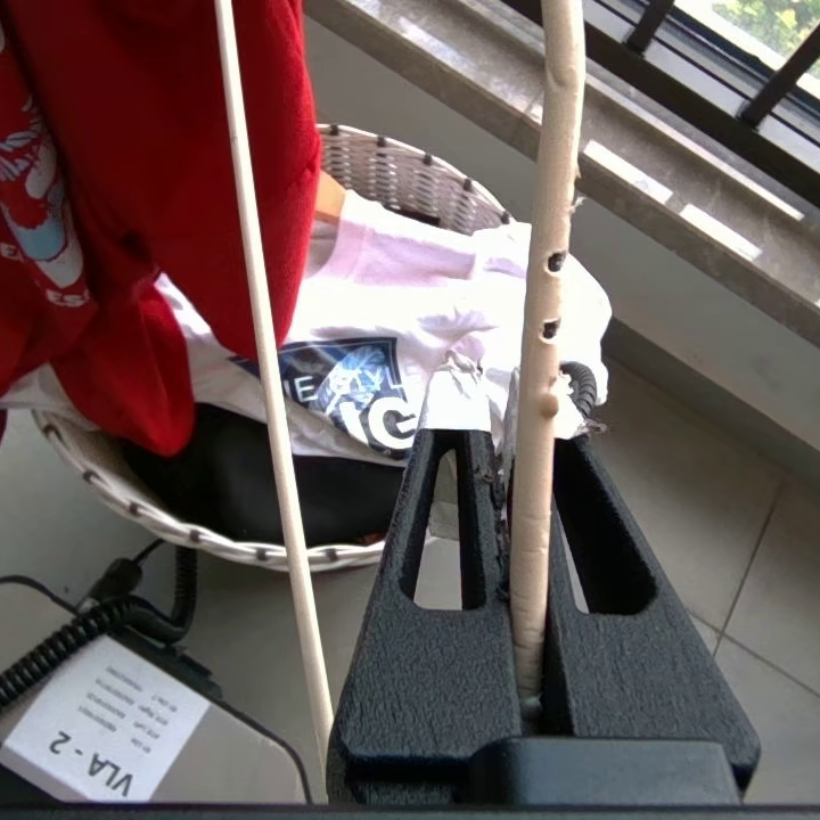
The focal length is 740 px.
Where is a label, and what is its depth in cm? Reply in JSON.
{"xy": [107, 724], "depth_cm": 49.7}
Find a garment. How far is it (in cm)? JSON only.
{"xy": [411, 294], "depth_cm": 54.9}
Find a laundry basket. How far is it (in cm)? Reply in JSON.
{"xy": [391, 172], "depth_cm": 61.3}
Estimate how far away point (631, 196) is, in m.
0.725
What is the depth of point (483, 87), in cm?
71.7
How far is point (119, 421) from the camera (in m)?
0.490
